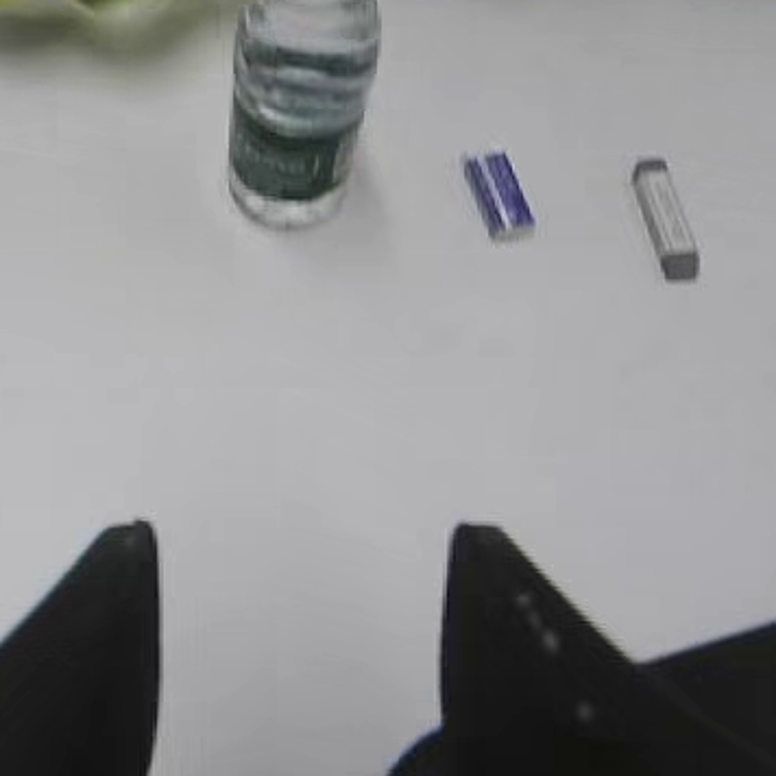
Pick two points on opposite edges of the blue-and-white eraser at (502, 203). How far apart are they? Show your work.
Physical size ≈ 4.5 cm
Edges: (482, 154), (516, 237)
Apparent size = sqrt((516 - 482)^2 + (237 - 154)^2) = 90 px
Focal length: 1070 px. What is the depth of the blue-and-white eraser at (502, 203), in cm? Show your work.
Distance = focal length * physical size / apparent size = 1070 * 4.5 / 90 = 53.5 cm
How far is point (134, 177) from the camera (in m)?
0.516
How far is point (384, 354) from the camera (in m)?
0.481
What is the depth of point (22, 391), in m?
0.459
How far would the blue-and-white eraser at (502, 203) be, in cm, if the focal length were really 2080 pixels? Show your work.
Distance = focal length * physical size / apparent size = 2080 * 4.5 / 90 = 104.0 cm
